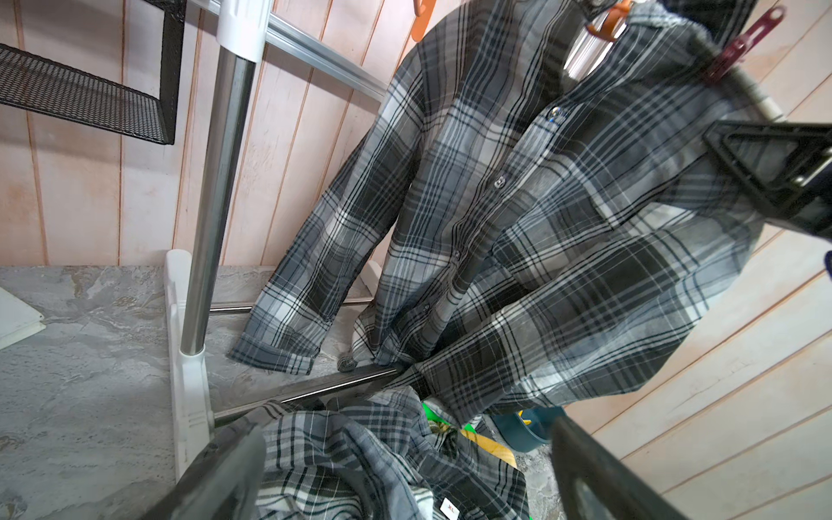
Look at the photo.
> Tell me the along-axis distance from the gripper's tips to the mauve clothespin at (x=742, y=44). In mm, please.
201 mm
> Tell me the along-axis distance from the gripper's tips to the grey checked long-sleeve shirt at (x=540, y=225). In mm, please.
253 mm
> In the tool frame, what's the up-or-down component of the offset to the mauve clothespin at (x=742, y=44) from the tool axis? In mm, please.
Up: 128 mm
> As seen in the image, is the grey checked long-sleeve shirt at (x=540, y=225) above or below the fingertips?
Above
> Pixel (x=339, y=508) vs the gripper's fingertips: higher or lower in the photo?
Lower
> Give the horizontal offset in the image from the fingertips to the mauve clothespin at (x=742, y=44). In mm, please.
Right: 249 mm
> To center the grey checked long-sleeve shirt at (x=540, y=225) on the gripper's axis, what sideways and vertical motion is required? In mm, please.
Right: 150 mm and down: 23 mm
